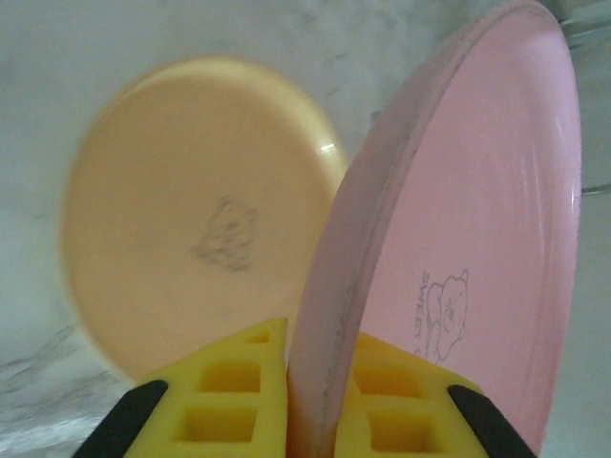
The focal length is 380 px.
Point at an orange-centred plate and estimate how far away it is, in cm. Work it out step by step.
Location: (208, 171)
Endpoints: (139, 377), (244, 62)
Span in the image = √((244 − 139)² + (377 − 62)²) = 332 px
Physical span ≈ 19.6 cm
Distance from the camera = focal length × physical span ÷ span in the image = 380 × 19.6 ÷ 332 = 22.4 cm
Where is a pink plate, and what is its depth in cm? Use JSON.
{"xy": [449, 239], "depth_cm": 13.5}
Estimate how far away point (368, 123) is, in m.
0.343
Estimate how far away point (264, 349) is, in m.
0.075
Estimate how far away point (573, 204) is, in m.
0.174
